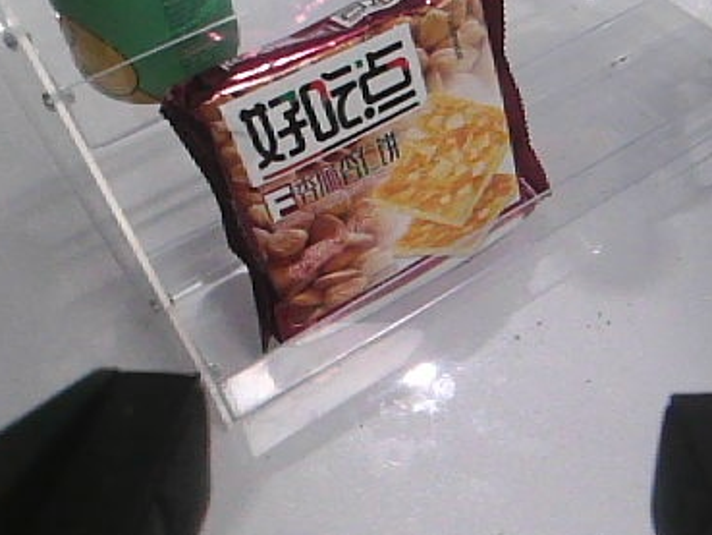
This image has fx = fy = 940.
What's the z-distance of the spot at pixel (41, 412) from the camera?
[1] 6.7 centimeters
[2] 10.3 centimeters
2
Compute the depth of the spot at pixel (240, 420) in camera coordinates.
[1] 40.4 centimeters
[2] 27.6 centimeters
1
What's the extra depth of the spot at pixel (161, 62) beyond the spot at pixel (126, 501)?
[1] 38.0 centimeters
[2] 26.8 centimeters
2
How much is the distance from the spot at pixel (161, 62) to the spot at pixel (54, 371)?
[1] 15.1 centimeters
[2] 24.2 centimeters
1
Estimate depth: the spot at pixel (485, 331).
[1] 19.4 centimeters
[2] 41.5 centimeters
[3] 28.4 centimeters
2
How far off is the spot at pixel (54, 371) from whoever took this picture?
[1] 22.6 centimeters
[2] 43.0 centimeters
2
